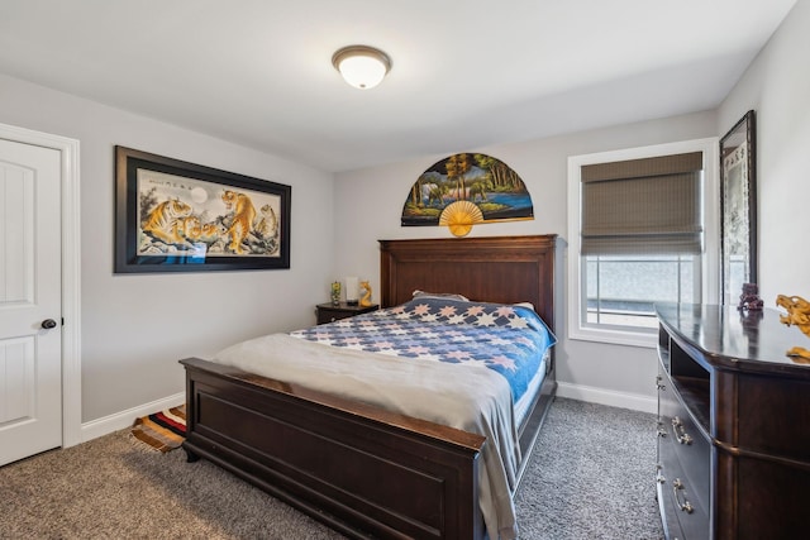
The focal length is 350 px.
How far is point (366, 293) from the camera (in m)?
4.324
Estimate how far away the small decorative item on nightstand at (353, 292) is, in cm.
441.0
